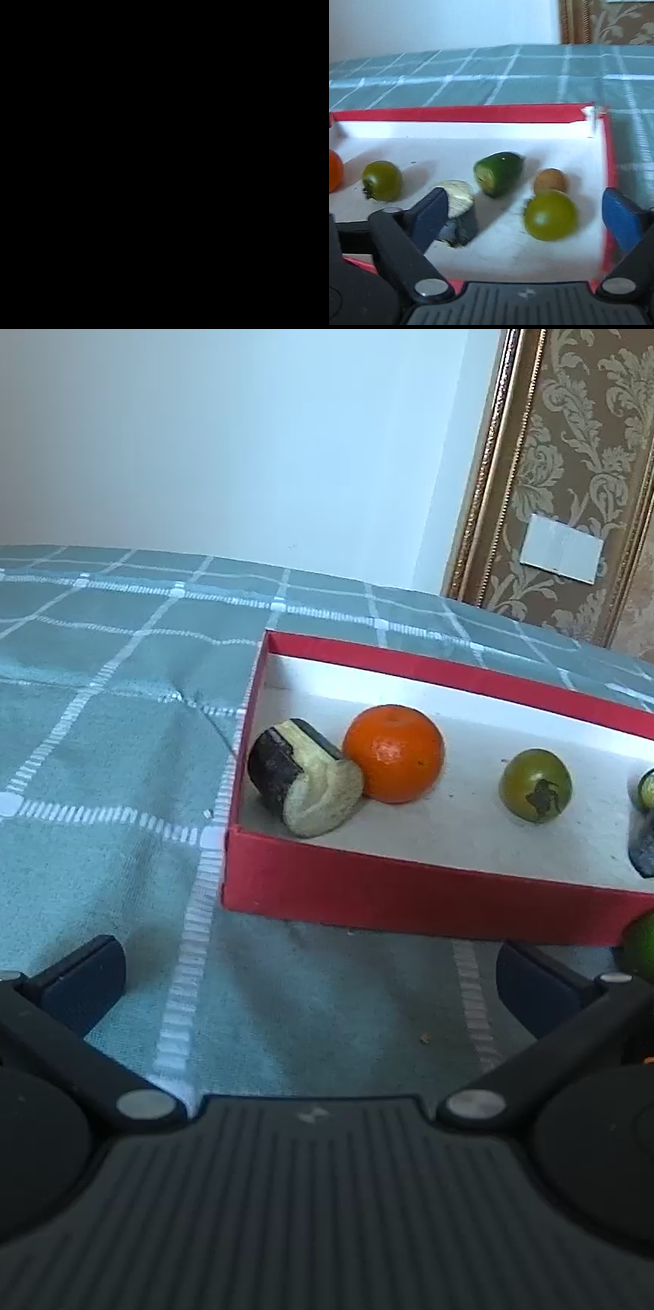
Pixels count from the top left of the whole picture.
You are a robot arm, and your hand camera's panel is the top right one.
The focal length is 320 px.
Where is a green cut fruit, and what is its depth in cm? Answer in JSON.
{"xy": [498, 174], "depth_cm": 23.1}
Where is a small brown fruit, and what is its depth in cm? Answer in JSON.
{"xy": [549, 180], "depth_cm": 22.1}
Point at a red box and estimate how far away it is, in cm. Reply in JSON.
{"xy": [608, 140], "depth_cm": 24.0}
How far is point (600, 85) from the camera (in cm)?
41.8
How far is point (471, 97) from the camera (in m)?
0.42
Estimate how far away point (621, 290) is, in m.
0.05
